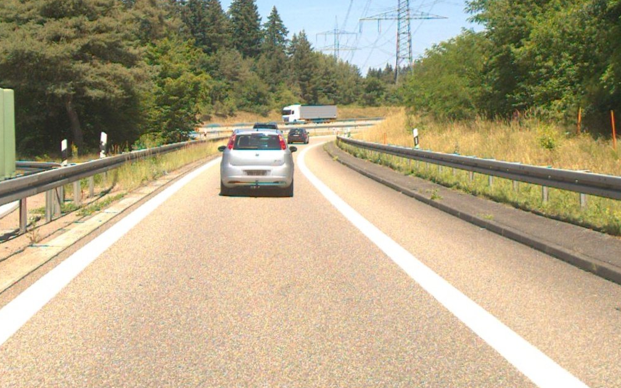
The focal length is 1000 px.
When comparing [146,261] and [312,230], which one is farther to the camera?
[312,230]

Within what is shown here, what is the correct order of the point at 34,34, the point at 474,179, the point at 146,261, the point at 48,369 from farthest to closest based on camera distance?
the point at 34,34
the point at 474,179
the point at 146,261
the point at 48,369

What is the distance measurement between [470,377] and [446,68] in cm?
5611

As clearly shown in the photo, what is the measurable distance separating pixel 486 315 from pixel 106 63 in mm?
41898

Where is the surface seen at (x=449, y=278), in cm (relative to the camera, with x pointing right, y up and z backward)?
(142, -82, -1041)

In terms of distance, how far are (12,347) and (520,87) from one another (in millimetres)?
41626

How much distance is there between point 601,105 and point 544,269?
23915 millimetres

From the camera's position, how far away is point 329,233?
14.7 m

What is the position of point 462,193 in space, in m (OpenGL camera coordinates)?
(3.22, 0.02, -21.48)

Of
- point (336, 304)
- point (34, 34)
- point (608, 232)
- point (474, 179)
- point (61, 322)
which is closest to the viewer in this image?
point (61, 322)

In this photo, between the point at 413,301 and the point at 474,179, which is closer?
the point at 413,301

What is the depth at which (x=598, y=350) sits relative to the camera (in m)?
7.22

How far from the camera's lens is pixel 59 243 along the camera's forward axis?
41.3 feet

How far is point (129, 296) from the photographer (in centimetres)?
893

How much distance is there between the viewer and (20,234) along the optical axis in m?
14.6

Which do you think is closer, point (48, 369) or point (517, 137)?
point (48, 369)

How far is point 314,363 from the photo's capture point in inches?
260

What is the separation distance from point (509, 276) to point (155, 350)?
16.4ft

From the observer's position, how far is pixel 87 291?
30.0 feet

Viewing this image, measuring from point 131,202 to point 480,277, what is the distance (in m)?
10.4

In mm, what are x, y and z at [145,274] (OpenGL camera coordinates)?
(-1714, -793, -10325)

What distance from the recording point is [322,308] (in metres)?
8.53

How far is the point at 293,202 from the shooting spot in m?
20.6
